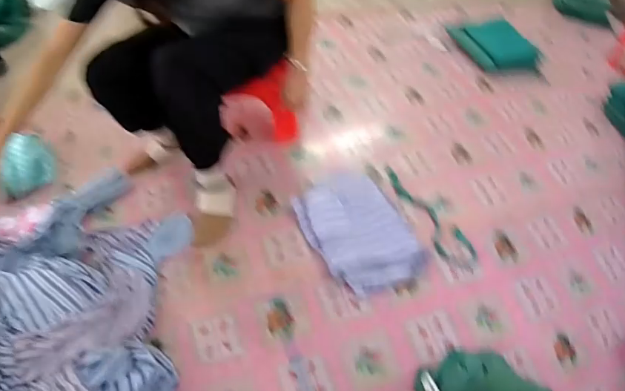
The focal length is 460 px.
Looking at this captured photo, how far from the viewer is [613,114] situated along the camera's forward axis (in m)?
1.421

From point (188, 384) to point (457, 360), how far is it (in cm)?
55.1

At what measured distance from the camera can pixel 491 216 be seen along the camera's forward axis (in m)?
1.151

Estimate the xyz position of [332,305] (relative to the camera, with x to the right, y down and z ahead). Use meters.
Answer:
(0.044, 0.243, 0.989)

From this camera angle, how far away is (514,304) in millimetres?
980

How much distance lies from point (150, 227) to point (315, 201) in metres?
0.437

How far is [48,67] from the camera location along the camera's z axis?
0.858 metres

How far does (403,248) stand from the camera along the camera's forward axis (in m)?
1.063

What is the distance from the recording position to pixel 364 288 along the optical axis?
0.989 meters

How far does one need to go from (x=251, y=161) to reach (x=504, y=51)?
3.682ft

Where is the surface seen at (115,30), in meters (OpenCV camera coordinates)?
(-0.441, -0.398, 0.937)

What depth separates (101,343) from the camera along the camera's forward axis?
768 mm

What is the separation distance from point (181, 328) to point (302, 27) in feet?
2.535

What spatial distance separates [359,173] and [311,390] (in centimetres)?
61.7

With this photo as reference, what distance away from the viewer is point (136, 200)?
1.231 meters

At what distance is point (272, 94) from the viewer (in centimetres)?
119.9

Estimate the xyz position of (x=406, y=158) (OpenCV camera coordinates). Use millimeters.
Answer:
(272, -114, 1318)
